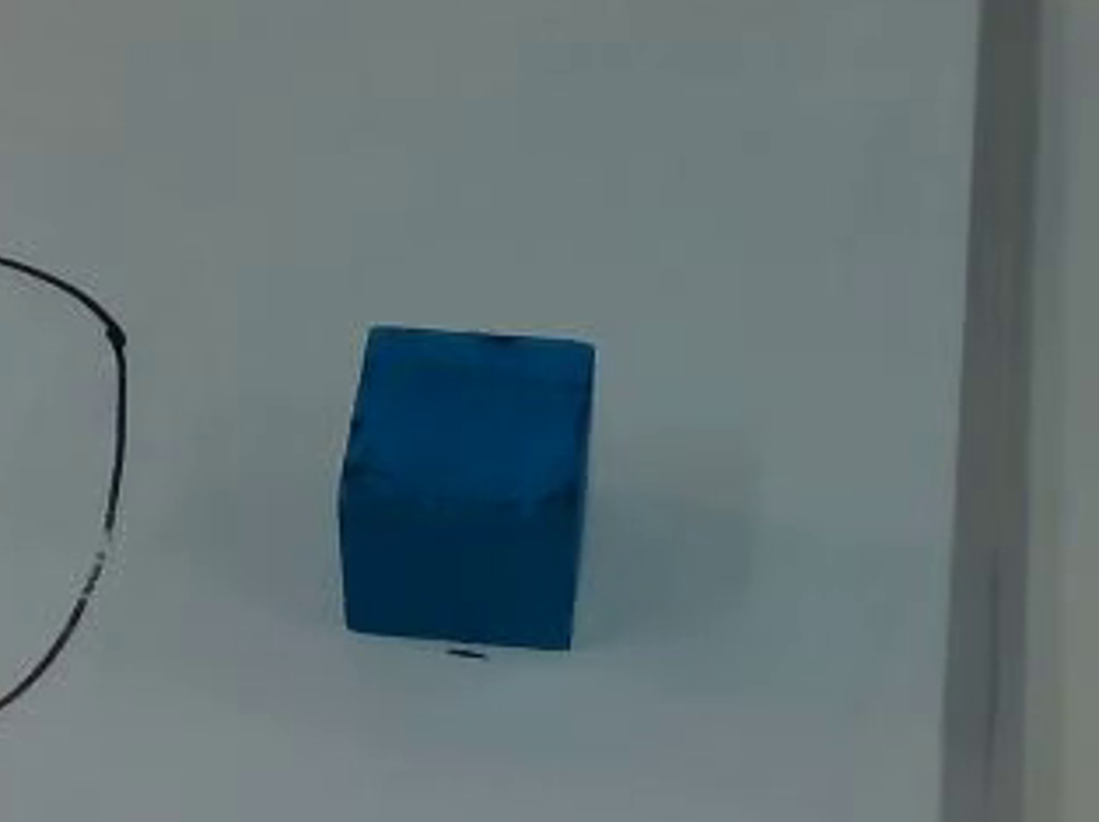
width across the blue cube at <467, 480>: 5.1 centimetres
